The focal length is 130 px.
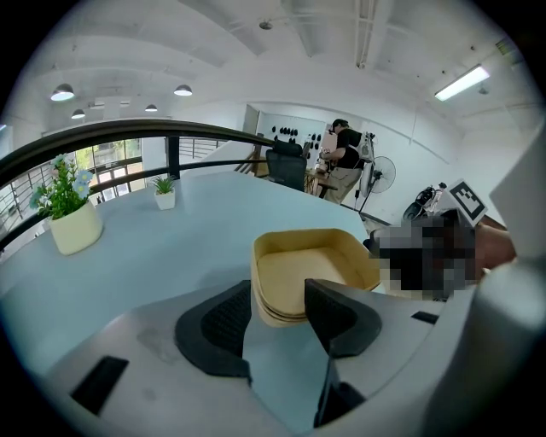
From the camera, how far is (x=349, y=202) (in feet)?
10.333

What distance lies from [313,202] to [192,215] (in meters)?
0.466

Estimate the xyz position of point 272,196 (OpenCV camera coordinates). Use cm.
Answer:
(-1.3, -8.3, 51.6)

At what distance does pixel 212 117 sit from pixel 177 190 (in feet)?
16.635

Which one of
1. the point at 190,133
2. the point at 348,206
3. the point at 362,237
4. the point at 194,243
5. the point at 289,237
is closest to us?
the point at 289,237

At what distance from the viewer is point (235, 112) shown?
3394 millimetres

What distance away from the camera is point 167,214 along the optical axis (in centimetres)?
26.9

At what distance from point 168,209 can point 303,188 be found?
133.4 cm

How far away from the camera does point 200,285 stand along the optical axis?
15.6cm

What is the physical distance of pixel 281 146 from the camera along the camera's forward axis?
51.71 inches

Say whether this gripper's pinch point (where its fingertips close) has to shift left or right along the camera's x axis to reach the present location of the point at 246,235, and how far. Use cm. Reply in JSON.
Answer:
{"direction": "left", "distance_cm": 7.2}

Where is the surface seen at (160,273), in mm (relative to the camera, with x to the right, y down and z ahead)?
(-175, 86, 149)

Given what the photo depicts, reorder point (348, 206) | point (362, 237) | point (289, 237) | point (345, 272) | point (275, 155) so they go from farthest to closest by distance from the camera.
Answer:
1. point (348, 206)
2. point (275, 155)
3. point (362, 237)
4. point (289, 237)
5. point (345, 272)

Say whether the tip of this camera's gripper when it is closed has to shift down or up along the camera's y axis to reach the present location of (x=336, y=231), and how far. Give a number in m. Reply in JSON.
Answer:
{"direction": "up", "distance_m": 0.034}

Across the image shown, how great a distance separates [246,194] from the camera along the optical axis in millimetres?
482

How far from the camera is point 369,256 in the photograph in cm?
15.5

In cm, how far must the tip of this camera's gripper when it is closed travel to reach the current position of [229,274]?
11.6

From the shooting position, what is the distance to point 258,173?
4.067m

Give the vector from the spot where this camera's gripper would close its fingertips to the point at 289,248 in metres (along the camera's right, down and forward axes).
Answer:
(0.013, -0.005, 0.085)

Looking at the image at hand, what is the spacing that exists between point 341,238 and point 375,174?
3003 mm

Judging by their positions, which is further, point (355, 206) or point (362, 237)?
point (355, 206)

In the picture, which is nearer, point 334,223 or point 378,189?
point 334,223

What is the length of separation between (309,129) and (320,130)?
40.3 centimetres

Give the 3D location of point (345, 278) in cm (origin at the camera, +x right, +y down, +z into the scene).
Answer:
(8.7, 7.6, 14.0)

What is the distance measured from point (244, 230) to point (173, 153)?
1.956ft

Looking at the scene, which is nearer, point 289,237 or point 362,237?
point 289,237

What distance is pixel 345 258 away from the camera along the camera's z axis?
0.158 meters
